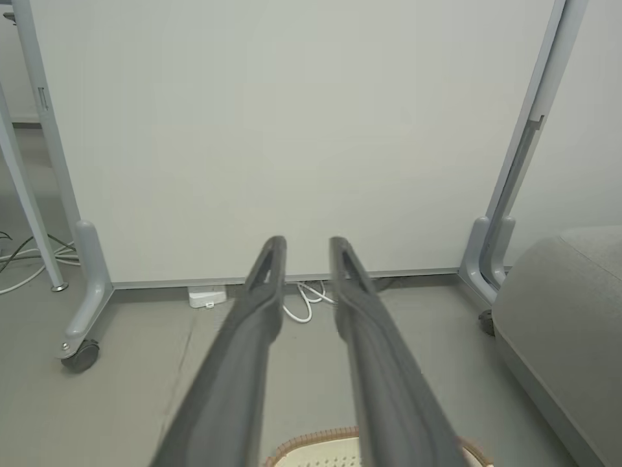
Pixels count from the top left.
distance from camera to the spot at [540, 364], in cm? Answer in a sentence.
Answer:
The distance from the camera to the spot at [540, 364] is 52.4 cm.
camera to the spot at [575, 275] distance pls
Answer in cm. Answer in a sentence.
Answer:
The distance from the camera to the spot at [575, 275] is 48.1 cm.
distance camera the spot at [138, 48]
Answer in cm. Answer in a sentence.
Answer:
The depth of the spot at [138, 48] is 53.5 cm.
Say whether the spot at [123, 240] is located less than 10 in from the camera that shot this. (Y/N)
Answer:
N
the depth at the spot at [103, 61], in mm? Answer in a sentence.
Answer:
The spot at [103, 61] lies at roughly 537 mm from the camera.
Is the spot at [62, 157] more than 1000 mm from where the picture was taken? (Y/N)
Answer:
N
